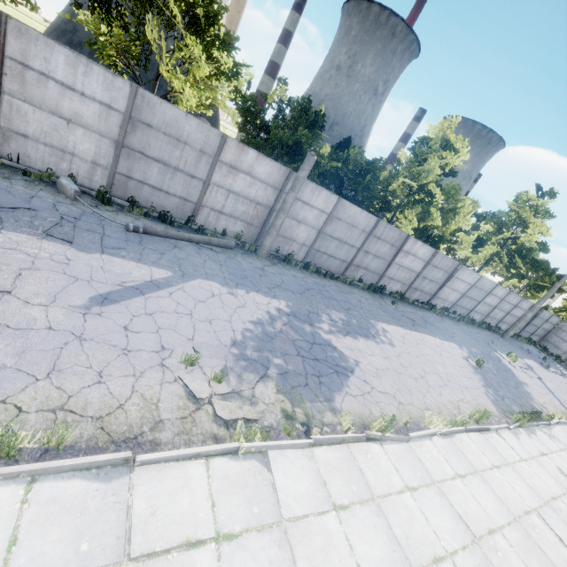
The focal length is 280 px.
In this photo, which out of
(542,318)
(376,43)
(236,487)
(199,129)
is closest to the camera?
(236,487)

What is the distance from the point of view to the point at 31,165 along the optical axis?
898 cm

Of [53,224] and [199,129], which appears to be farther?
[199,129]

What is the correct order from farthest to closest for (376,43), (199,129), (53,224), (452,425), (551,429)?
1. (376,43)
2. (551,429)
3. (199,129)
4. (452,425)
5. (53,224)

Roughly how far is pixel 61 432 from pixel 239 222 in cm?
1010

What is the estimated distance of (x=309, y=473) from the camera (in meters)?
4.77

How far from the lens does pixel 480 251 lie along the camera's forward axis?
84.4 feet

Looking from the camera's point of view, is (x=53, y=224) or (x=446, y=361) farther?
(x=446, y=361)

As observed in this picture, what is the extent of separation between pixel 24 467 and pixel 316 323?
7.74 metres

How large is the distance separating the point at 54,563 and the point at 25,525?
0.47 m

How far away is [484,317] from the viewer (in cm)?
2519

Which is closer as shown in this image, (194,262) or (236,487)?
(236,487)

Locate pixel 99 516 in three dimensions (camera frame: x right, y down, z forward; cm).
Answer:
(-203, 258, 313)

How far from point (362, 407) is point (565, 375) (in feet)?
95.2

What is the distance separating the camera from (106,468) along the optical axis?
11.6 ft

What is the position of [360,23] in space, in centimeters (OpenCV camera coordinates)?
(1938, -6575, 7169)

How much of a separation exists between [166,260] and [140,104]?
5227mm

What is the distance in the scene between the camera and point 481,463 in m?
7.50

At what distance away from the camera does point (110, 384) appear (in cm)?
443

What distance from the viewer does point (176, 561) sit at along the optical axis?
3.13 metres

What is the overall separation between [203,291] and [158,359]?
9.56 ft

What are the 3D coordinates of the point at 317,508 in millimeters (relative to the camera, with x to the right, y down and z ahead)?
(525, 3460, 4367)

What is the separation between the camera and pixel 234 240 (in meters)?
12.4
